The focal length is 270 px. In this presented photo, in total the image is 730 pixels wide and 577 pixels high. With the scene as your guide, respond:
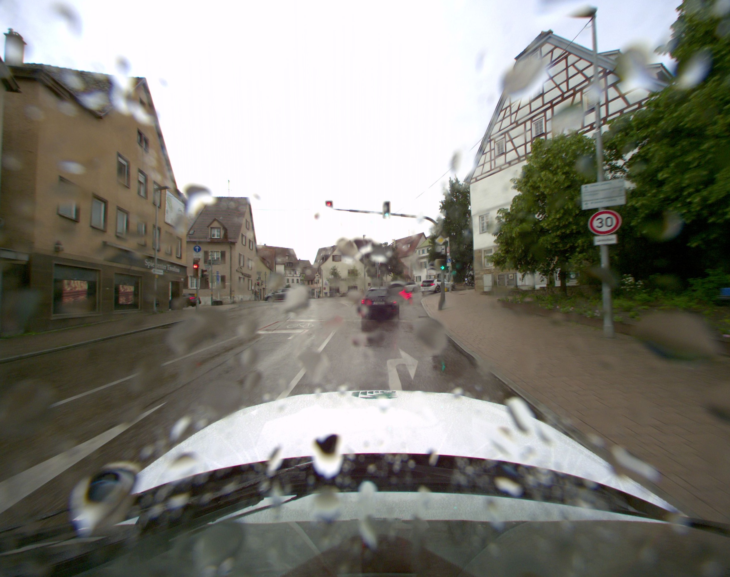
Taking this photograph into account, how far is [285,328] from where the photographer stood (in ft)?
32.9

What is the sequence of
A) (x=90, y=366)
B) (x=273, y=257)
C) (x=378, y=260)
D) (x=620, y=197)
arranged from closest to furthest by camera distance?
1. (x=90, y=366)
2. (x=620, y=197)
3. (x=378, y=260)
4. (x=273, y=257)

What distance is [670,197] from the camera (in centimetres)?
776

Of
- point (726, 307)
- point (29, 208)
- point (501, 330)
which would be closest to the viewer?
point (726, 307)

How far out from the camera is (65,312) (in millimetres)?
11567

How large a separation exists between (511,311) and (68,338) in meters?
16.2

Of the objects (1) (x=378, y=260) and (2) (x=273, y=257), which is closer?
(1) (x=378, y=260)

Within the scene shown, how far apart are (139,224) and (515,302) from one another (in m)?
21.9

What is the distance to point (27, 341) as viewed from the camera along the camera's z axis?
7909mm

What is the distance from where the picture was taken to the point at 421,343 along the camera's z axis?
7578 millimetres

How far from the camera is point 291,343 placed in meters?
7.60

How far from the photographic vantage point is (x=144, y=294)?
17.3m

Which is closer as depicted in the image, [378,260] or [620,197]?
[620,197]

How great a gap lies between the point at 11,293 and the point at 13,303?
0.42 metres

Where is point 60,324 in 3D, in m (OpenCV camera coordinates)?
(-12.55, 1.50, 11.07)

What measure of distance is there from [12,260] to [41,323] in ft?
8.18

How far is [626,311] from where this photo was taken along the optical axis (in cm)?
799

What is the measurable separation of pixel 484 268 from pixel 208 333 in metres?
21.5

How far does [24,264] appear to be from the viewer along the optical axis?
32.2 ft

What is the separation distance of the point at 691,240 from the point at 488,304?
8.69 metres

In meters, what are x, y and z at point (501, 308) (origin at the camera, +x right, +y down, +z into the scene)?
(6.66, 1.08, 13.86)

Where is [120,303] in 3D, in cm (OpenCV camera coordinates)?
(-1373, 92, 1504)

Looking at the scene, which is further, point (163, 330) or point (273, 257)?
point (273, 257)
